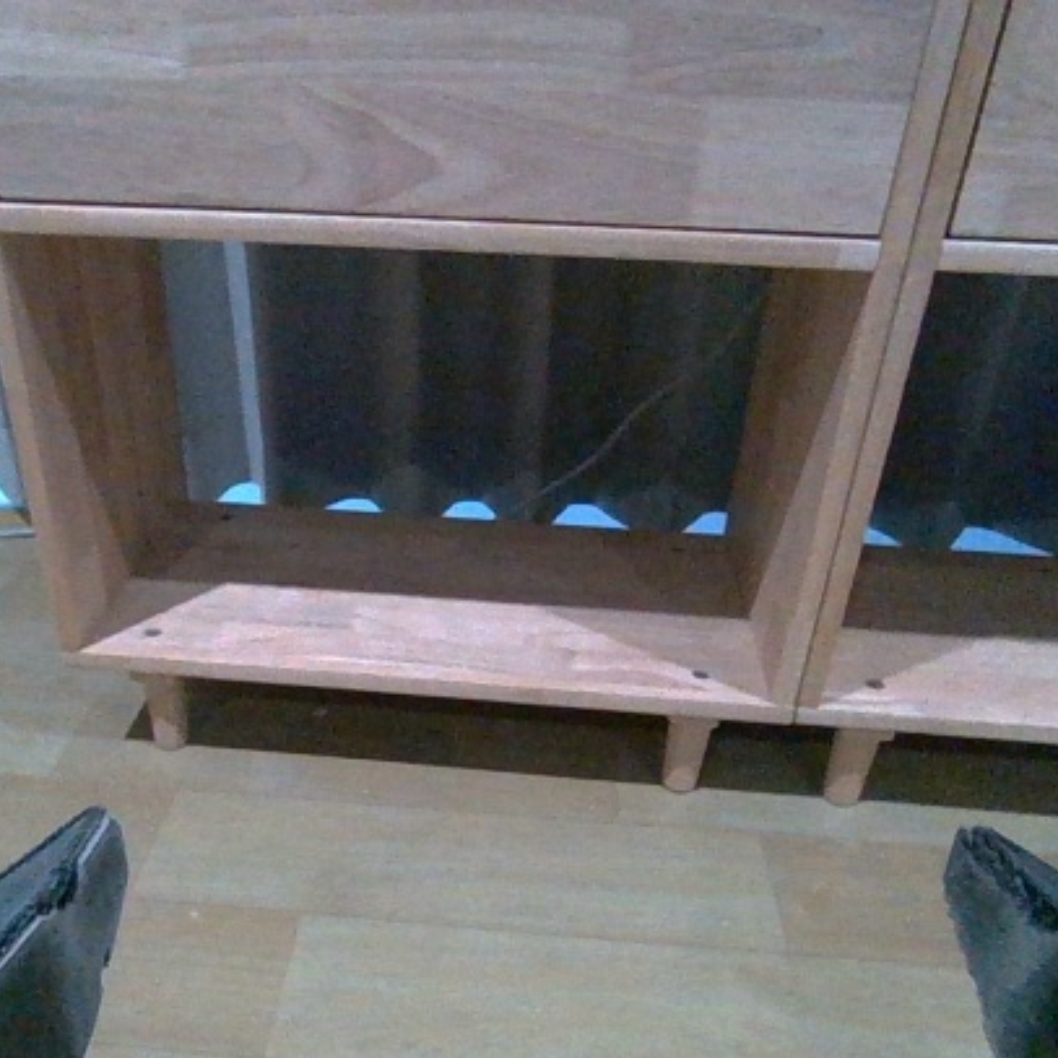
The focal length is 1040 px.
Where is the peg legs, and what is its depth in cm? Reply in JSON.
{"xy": [162, 710], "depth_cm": 90.4}
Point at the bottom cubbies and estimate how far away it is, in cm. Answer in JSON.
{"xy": [443, 612], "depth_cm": 93.5}
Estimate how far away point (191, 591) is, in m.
0.946
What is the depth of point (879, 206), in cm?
60.1
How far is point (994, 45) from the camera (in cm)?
55.1
